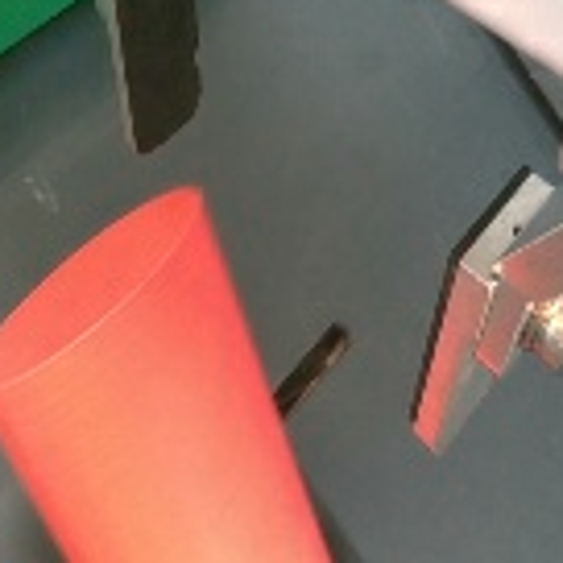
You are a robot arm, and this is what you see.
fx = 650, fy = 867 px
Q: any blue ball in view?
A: No, there's no blue ball in view.
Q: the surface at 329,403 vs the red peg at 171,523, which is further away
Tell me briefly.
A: That would be the surface at 329,403.
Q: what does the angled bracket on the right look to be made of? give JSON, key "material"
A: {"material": "metal"}
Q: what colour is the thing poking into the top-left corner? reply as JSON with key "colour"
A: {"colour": "green"}
